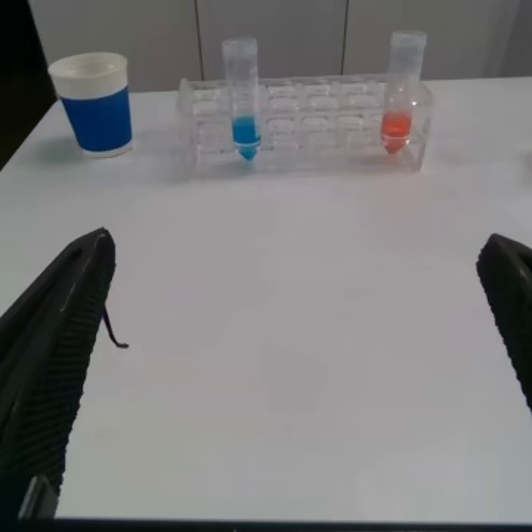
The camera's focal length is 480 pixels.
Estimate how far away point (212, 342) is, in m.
0.319
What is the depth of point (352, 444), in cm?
26.1
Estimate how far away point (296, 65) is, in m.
1.346
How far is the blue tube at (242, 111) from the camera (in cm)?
42.9
